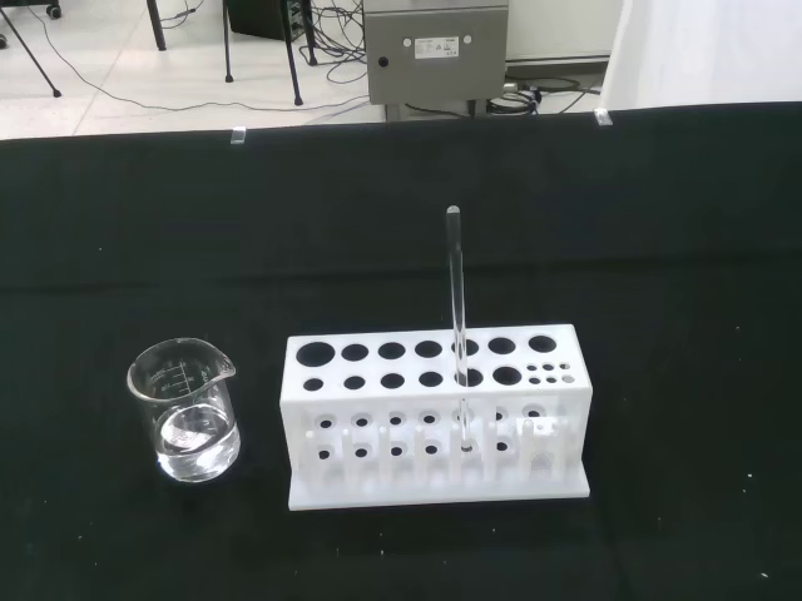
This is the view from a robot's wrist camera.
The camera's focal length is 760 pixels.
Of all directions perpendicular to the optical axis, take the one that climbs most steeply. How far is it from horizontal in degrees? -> 50
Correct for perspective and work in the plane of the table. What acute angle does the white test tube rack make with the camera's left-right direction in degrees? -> 2
